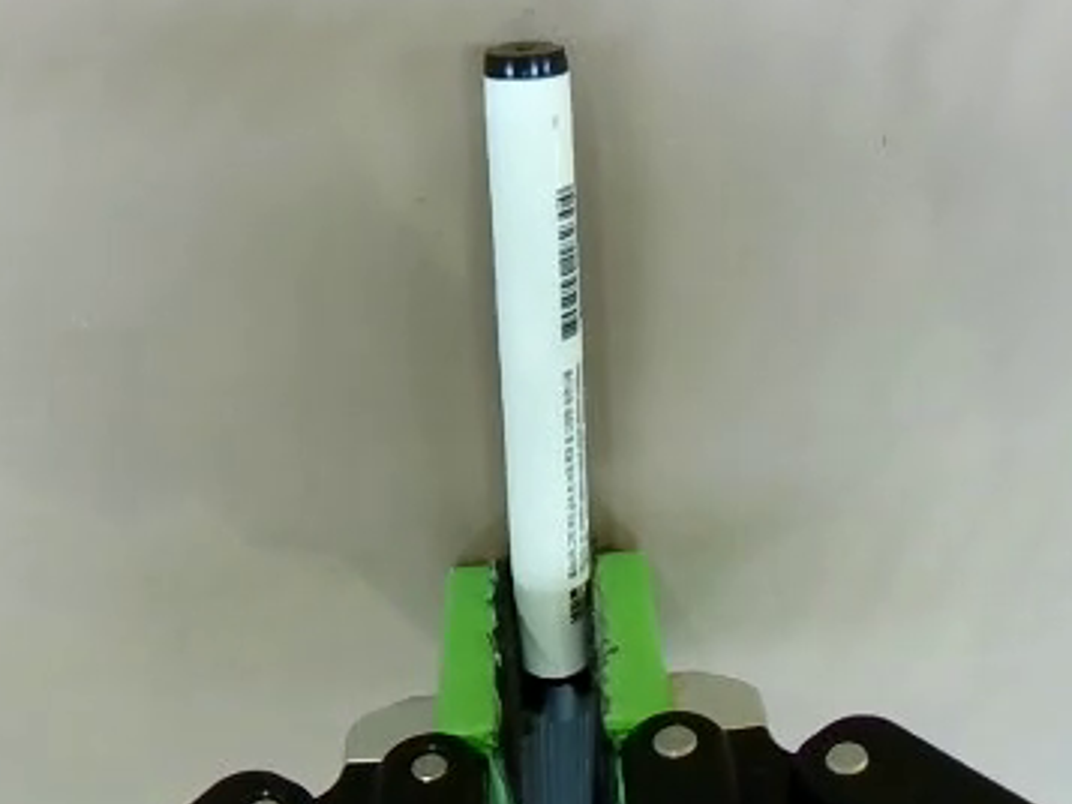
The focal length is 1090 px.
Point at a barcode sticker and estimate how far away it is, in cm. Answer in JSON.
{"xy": [563, 202], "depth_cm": 12.7}
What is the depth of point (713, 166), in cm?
13.4
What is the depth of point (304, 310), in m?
0.140
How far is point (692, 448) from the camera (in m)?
0.149
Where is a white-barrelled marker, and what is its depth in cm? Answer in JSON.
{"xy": [529, 91], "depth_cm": 12.1}
